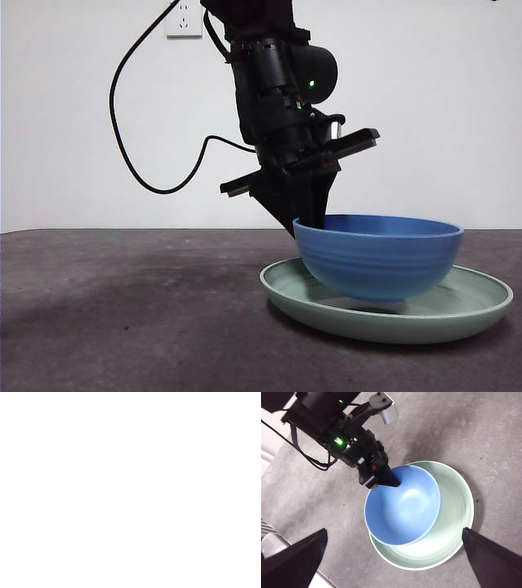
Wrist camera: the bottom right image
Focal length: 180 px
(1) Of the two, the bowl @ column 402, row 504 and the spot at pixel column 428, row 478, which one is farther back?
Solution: the bowl @ column 402, row 504
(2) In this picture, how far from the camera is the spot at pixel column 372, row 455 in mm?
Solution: 294 millimeters
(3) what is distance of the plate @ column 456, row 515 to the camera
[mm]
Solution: 316 millimeters
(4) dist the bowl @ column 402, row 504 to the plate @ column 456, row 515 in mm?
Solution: 104 millimeters
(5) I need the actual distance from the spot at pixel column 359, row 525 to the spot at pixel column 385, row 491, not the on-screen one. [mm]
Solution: 106 millimeters
